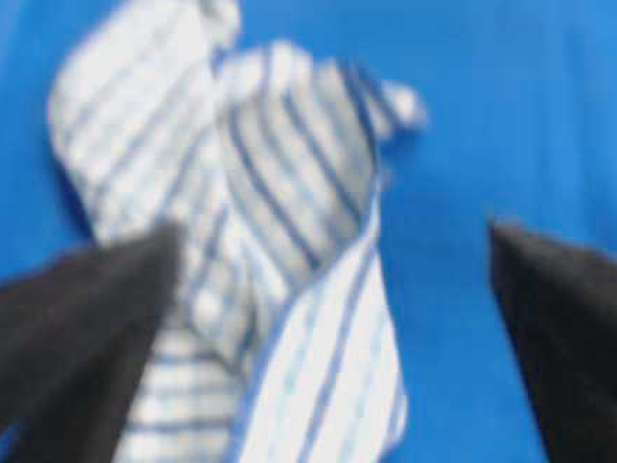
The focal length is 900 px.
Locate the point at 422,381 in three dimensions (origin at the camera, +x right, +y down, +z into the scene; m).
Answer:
(0.043, 0.057, 0.342)

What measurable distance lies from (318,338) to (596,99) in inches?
7.85

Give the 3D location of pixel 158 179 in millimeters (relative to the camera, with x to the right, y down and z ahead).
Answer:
(-61, -21, 365)

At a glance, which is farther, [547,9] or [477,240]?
[547,9]

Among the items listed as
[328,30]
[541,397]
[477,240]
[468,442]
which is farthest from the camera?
[328,30]

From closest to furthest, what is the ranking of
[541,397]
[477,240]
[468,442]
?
[541,397] → [468,442] → [477,240]

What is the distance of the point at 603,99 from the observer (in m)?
0.421

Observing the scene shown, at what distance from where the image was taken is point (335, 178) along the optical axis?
337 mm

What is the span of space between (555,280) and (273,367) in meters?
0.189

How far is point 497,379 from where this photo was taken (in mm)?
344

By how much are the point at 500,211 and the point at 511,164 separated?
0.027 meters

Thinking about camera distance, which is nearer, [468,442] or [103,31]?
[468,442]

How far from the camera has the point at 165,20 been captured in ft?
1.366

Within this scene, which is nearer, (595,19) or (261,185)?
(261,185)

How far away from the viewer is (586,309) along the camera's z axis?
10.9cm

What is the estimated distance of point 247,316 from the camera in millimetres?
325

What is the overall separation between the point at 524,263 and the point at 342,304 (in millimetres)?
184

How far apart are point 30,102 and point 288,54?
123 mm

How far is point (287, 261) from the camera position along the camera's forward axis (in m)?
0.335

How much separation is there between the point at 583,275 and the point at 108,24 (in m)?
0.338

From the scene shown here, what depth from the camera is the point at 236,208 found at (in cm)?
34.7

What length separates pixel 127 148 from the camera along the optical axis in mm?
375

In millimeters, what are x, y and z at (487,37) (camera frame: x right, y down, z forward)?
(89, -96, 443)
